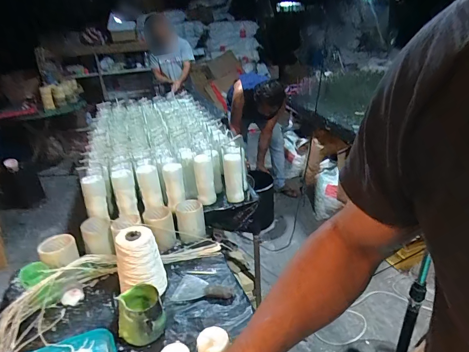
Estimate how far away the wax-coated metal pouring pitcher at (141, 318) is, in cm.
74.1
